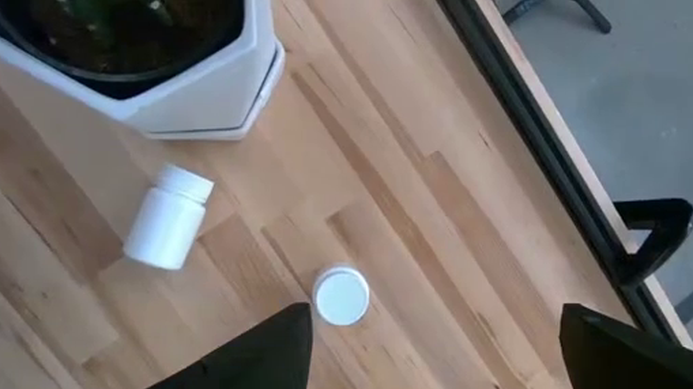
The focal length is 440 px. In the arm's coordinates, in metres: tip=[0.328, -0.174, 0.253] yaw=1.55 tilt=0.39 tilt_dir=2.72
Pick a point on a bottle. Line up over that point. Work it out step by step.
Bottle: at (342, 294)
Where the gripper would land: (363, 267)
Offset right in the image ≈ -0.020 m
Offset up in the image ≈ -0.014 m
Image right, in the arm's axes = (cos(yaw), sin(yaw)) = (cos(1.55), sin(1.55)) = (0.021, 1.000)
Image up, in the arm's axes = (-sin(yaw), cos(yaw)) = (-1.000, 0.021)
Move = offset right × image right + offset up × image up = -0.020 × (0.021, 1.000) + (-0.014) × (-1.000, 0.021) = (0.014, -0.020) m
New position = tip + move = (0.328, -0.174) + (0.014, -0.020) = (0.342, -0.194) m
Length of the move = √(0.014² + (-0.020)²) = 0.024 m
Lined up before the move (within 0.02 m)? 0.024 ≥ 0.02, so no
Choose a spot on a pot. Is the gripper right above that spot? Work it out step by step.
Pot: at (217, 93)
Where the gripper would land: (363, 267)
Offset right in the image ≈ -0.093 m
Offset up in the image ≈ 0.107 m
Image right, in the arm's axes = (cos(yaw), sin(yaw)) = (cos(1.55), sin(1.55)) = (0.021, 1.000)
Image up, in the arm's axes = (-sin(yaw), cos(yaw)) = (-1.000, 0.021)
Move = offset right × image right + offset up × image up = -0.093 × (0.021, 1.000) + 0.107 × (-1.000, 0.021) = (-0.109, -0.091) m
New position = tip + move = (0.328, -0.174) + (-0.109, -0.091) = (0.219, -0.265) m
Length of the move = √((-0.109)² + (-0.091)²) = 0.142 m
Lined up (within 0.02 m)? 0.142 ≥ 0.02, so no
